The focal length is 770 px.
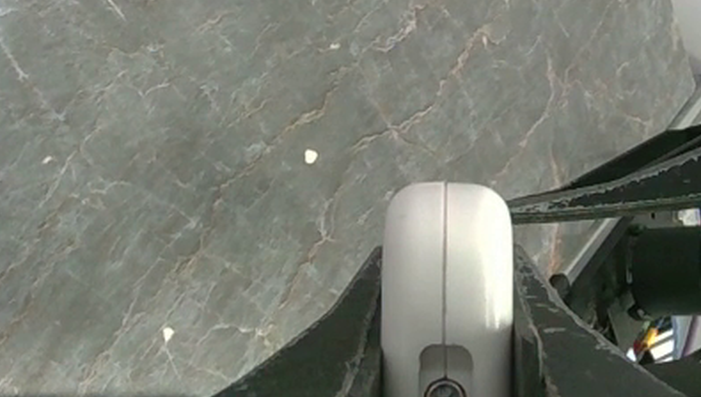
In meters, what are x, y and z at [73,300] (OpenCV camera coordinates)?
(-0.089, 0.033, 0.266)

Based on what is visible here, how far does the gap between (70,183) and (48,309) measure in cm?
4.1

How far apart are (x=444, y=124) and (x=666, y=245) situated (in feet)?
0.648

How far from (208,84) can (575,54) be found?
30.6cm

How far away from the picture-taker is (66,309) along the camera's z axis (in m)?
0.264

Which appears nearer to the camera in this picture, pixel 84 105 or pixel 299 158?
pixel 84 105

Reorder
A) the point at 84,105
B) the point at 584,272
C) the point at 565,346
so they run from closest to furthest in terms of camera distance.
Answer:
the point at 565,346
the point at 84,105
the point at 584,272

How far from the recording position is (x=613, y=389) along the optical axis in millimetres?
78

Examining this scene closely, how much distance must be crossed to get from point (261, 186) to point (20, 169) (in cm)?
9.4

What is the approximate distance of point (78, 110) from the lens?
272 mm

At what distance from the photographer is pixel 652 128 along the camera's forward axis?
602 millimetres

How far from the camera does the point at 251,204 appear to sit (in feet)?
1.041

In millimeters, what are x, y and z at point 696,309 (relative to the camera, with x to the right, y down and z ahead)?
(232, 75, 488)

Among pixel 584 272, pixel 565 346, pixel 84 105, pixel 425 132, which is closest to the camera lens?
pixel 565 346

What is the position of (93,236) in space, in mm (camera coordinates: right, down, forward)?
(-85, 12, 272)

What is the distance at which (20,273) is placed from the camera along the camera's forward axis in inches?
10.04

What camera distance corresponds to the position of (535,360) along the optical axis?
0.292 feet

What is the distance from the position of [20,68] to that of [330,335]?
0.197 metres

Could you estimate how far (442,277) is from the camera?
0.333ft

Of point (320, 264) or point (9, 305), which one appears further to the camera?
point (320, 264)

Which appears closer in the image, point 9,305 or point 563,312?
point 563,312

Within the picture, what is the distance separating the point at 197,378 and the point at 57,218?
78mm

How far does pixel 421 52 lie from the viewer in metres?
0.401
